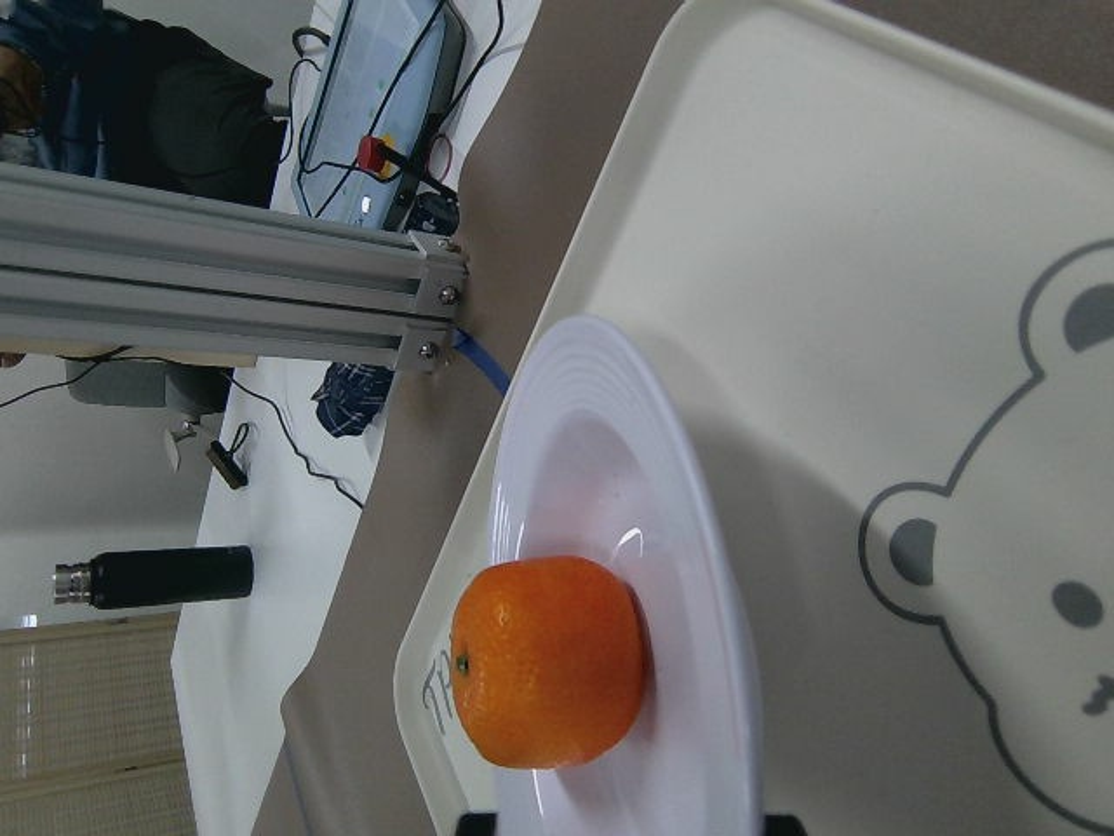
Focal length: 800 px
### What's the range from the camera to the cream tray, in cm?
22 cm

### Determine whether the orange is wider than 2.5 cm. Answer yes or no.
Yes

### Camera-to-white round plate range, in cm?
25 cm

